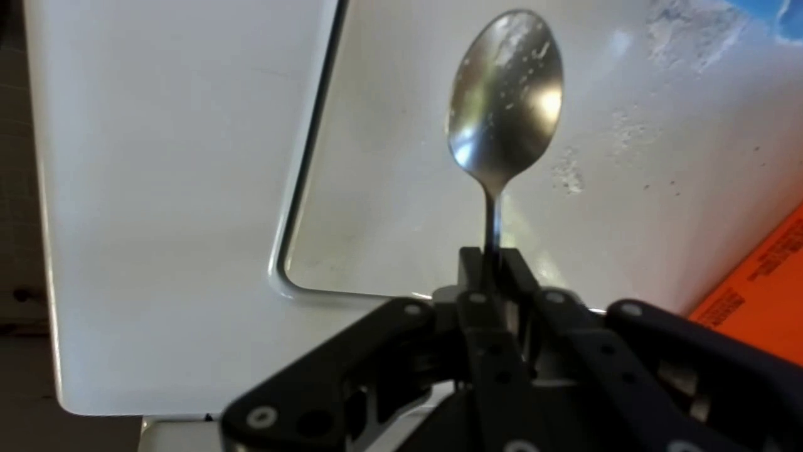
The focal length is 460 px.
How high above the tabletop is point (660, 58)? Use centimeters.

0.0 centimetres

